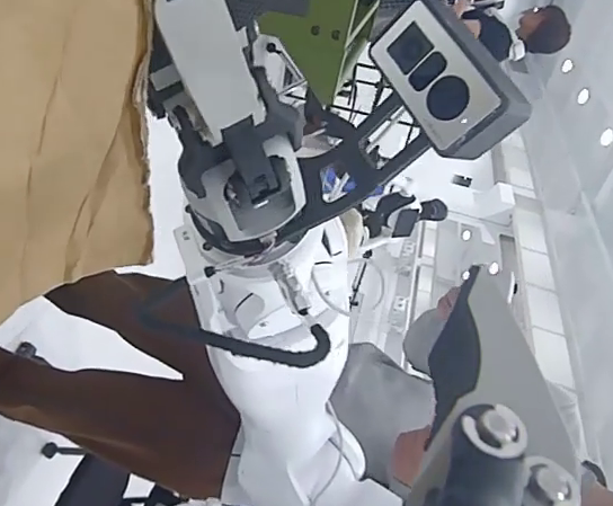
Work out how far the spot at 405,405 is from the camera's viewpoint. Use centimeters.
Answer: Somewhere near 98.4 cm.
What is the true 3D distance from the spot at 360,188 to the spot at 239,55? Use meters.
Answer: That's roughly 0.119 m.
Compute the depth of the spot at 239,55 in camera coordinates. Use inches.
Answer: It's roughly 6.6 in from the lens.
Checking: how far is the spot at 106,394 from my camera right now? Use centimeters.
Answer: Looks like 92.2 cm.
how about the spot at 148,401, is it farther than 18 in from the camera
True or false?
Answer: true
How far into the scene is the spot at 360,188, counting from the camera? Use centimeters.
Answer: Close to 27.3 cm.
